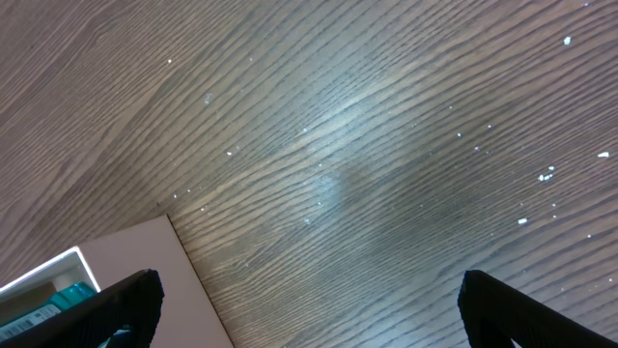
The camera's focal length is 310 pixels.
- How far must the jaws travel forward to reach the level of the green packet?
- 17.5 cm or so.
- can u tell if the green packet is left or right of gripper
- That's left.
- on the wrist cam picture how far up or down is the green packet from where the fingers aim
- Should be 18.8 cm down.
